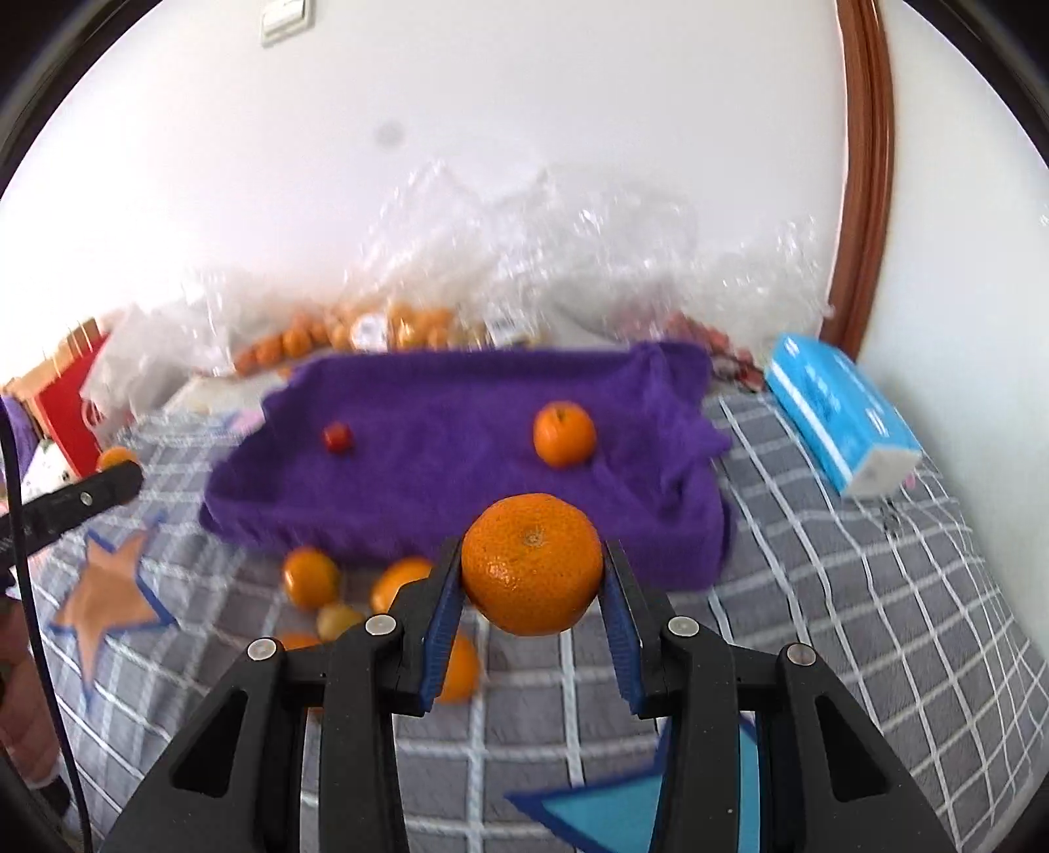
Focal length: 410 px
Query: Tell me the distance from the viewpoint to the small tangerine @ <564, 434>. Tell me briefly.
Result: Estimated at 263 mm.
Query: How far is the dimpled mandarin @ <533, 565> to the small red fruit @ <337, 438>? Answer in a sentence.
Result: I get 241 mm.
Query: Could you tell me how far apart the blue tissue pack @ <839, 420> and the small tangerine @ <564, 434> really are? Tell me briefly.
Result: 215 mm or so.
